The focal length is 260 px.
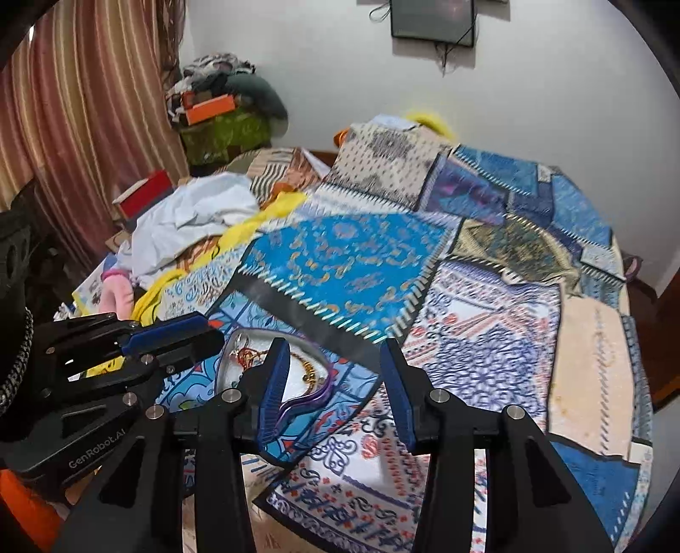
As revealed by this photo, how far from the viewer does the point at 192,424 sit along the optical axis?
66 mm

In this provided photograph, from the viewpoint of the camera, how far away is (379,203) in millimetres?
514

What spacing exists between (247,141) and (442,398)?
1699 millimetres

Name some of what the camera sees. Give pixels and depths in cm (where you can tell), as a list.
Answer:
- striped curtain (85, 106)
- dish (319, 393): 19.0 cm

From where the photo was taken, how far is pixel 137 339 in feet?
0.39

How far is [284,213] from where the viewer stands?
0.53 metres

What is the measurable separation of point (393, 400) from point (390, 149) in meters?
0.56

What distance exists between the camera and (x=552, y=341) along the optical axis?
18.4cm

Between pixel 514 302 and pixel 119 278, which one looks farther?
pixel 119 278

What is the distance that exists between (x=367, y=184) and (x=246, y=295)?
375 mm

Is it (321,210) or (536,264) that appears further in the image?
(321,210)

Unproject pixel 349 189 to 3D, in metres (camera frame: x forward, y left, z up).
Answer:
(0.552, -0.041, 0.202)

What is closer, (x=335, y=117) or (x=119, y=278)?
(x=119, y=278)

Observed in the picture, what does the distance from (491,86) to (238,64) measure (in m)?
1.40

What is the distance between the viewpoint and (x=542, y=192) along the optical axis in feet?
1.62

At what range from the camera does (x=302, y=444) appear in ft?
0.58

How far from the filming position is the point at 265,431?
0.233 feet

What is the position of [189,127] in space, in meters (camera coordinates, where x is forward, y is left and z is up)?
(1.199, 0.844, 0.917)
